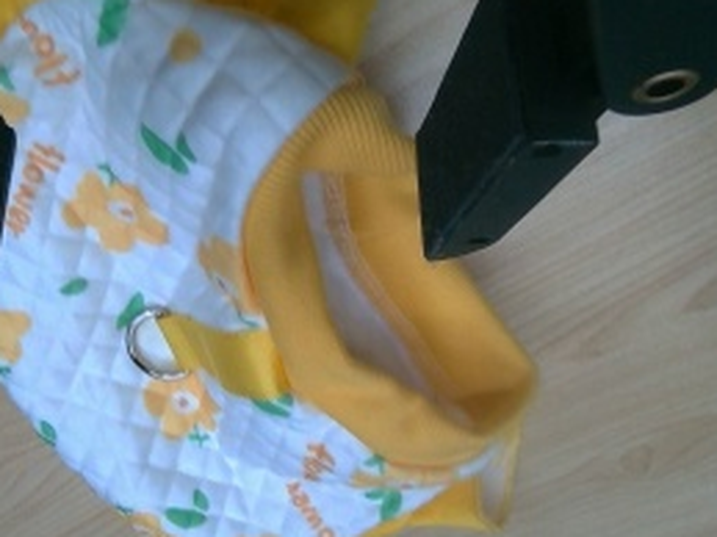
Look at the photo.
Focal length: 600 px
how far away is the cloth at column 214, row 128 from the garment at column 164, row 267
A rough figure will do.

about 0.06 meters

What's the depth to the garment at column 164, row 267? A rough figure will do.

about 0.16 meters

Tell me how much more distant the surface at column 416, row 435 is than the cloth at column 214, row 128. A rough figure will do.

about 0.04 meters

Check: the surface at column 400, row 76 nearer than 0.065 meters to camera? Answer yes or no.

no

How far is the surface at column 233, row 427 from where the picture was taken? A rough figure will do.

about 0.17 meters

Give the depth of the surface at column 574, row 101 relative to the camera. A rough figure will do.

about 0.07 meters

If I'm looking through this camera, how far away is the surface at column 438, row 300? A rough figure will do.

about 0.17 meters

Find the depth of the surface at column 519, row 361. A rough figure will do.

about 0.18 meters

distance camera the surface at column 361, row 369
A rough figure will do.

about 0.14 meters

